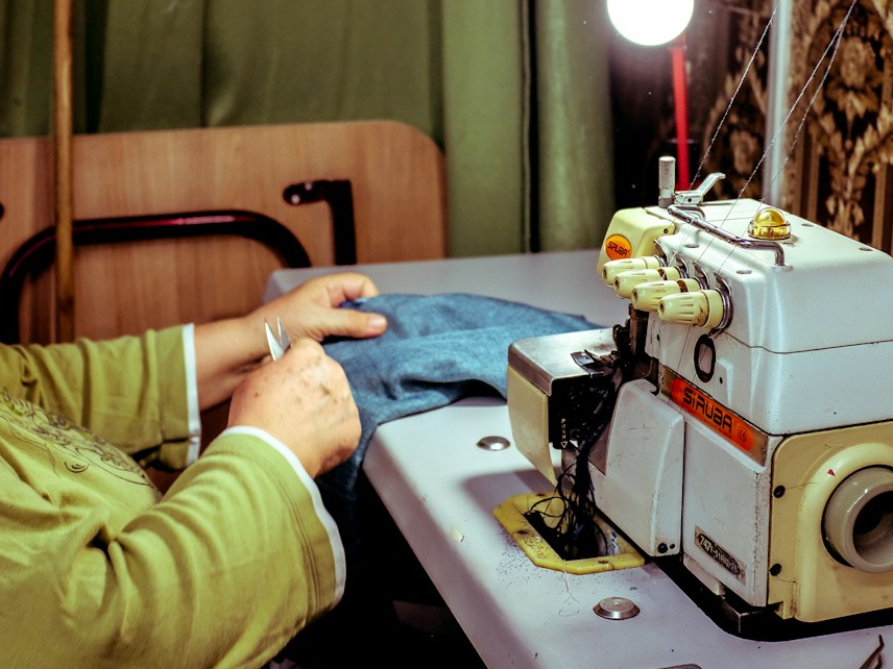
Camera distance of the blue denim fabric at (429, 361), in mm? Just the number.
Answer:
2081
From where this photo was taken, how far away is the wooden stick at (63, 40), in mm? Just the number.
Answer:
2730
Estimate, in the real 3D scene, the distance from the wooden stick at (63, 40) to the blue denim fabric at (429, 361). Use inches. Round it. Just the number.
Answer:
35
